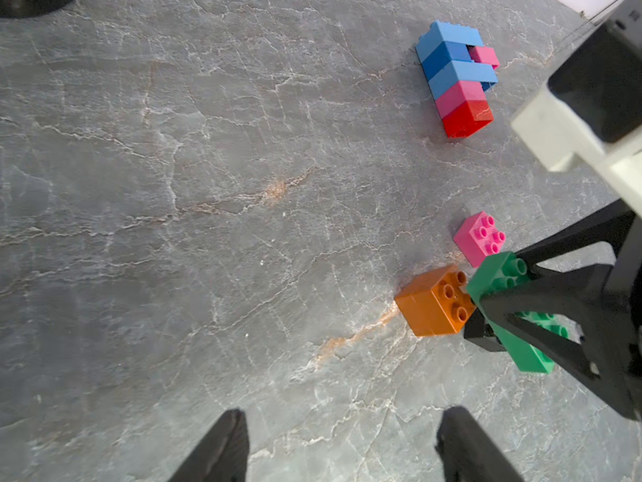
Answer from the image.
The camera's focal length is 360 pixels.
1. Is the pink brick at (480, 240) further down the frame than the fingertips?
no
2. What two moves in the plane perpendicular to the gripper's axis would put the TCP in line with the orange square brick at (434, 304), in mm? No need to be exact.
62 mm to the right; 57 mm down
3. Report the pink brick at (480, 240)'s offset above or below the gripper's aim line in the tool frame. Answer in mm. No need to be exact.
56 mm down
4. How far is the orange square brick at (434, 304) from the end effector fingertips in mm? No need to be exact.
147 mm
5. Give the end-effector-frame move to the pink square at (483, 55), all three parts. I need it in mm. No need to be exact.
146 mm to the right; 70 mm up; 329 mm forward
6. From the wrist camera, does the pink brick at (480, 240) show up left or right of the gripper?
right
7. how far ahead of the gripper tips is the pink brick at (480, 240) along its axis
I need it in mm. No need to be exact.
198 mm
